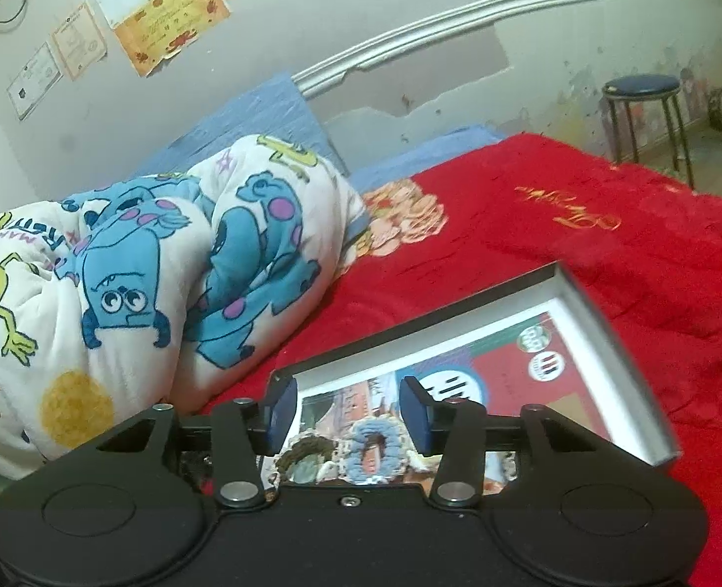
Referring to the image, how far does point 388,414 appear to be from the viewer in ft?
1.042

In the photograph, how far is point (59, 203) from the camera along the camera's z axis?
1.657 ft

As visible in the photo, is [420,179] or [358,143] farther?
[358,143]

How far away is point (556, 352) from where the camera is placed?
277 mm

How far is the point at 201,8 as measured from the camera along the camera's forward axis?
2.791ft

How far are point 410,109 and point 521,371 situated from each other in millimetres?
1074

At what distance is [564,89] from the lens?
1097mm

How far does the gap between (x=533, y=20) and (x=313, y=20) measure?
2.617ft

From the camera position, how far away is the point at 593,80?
1077 millimetres

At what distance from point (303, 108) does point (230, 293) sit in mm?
845

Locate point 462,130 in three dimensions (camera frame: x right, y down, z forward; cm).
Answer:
(30.0, -47.5, 97.5)

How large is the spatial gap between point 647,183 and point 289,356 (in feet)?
1.828

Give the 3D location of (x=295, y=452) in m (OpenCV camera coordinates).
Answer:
(-0.060, 0.147, 0.316)

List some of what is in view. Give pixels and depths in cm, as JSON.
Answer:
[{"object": "blanket", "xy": [129, 290], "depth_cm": 37.1}, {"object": "bedspread", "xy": [574, 240], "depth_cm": 36.3}, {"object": "blue scrunchie", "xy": [369, 451], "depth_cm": 28.5}]

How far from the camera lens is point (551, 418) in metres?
0.080

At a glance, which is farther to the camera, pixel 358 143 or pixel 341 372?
pixel 358 143

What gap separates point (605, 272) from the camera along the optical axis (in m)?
0.305

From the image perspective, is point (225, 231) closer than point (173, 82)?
Yes
